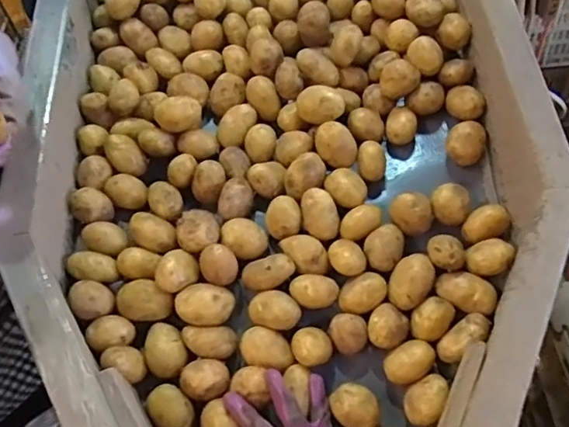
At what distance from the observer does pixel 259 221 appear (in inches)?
25.65

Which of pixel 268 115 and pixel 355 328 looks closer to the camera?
pixel 355 328

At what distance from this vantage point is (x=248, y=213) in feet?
2.087

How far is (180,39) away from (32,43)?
192 mm

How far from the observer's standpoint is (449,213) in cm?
59.7

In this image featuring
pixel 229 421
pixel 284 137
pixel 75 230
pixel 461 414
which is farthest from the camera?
pixel 284 137

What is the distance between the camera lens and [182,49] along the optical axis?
2.524ft

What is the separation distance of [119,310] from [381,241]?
296 millimetres

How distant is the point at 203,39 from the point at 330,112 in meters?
0.226

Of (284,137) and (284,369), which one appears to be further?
(284,137)

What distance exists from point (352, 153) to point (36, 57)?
15.62 inches

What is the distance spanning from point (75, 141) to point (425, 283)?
458 millimetres

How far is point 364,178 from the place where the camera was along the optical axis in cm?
65.0

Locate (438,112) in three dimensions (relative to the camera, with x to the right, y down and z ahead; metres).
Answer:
(0.203, -0.134, 0.701)

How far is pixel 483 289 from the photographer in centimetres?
57.1

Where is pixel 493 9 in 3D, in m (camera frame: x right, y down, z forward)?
(0.254, -0.248, 0.643)

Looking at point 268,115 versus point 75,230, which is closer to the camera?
point 75,230

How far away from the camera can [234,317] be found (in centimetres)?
62.3

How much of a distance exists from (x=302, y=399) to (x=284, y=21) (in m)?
0.499

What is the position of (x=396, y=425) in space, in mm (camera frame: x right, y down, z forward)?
(118, 224, 562)

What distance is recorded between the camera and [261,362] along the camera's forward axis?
55.4cm

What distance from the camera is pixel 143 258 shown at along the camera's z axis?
608mm

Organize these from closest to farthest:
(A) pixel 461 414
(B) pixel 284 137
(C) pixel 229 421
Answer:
(A) pixel 461 414 < (C) pixel 229 421 < (B) pixel 284 137
